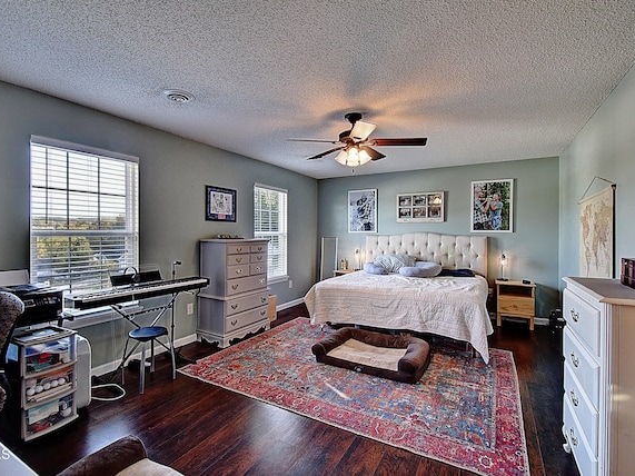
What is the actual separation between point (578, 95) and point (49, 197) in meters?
4.54

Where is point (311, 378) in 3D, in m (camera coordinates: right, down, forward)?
(-0.06, 1.32, 3.06)

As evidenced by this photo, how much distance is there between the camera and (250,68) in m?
2.28

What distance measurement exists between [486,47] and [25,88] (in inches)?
136

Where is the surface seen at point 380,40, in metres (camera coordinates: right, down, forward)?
(0.37, -1.18, 1.96)

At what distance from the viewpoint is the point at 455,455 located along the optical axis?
6.75ft

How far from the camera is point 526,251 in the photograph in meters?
5.14

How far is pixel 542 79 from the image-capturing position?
2.48 m

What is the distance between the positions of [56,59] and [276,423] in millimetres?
2961

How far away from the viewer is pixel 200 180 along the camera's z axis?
4.17 m

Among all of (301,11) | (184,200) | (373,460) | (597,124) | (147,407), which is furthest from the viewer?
(184,200)

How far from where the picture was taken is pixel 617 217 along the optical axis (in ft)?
8.29

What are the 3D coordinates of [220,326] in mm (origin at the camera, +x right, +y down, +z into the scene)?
(-1181, 1072, 3915)

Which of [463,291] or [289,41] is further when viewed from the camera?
[463,291]

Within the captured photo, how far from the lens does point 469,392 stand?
9.41 feet

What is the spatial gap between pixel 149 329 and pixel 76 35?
229 cm

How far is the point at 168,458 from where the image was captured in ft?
6.52

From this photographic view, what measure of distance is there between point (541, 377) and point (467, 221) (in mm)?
2861

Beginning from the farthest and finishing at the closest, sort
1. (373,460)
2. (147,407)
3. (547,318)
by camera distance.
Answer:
(547,318) > (147,407) > (373,460)

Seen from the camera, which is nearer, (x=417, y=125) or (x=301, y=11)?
(x=301, y=11)

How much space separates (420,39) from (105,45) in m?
1.92

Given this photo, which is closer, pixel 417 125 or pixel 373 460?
pixel 373 460

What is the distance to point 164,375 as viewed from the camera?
10.2ft
